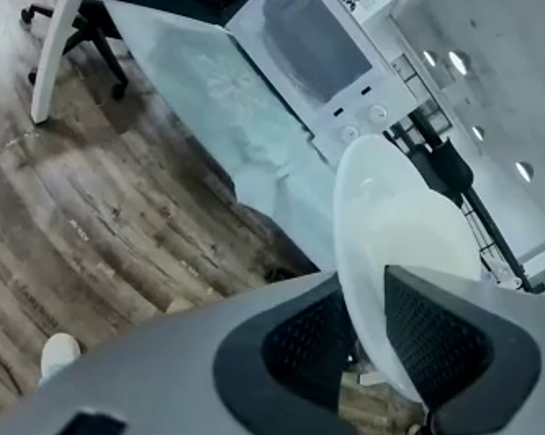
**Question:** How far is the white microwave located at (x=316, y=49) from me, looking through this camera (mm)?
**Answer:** 435 millimetres

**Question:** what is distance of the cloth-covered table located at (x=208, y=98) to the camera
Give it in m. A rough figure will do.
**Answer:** 0.41 metres

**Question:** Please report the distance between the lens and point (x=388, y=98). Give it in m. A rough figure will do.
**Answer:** 0.41 metres

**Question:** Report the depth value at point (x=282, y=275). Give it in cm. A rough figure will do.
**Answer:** 123 centimetres

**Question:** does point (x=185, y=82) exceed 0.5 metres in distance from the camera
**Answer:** no

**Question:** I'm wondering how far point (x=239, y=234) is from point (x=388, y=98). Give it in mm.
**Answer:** 980 millimetres

